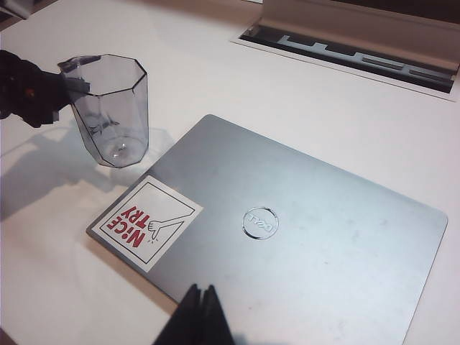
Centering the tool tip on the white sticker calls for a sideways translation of 3.9 inches to the left.
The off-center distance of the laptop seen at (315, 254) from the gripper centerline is 3.4 inches to the right.
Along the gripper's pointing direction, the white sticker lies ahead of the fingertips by 8.5 inches.
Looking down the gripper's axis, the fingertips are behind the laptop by 6.9 inches.
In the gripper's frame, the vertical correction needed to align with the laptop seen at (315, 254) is 6.4 inches down.
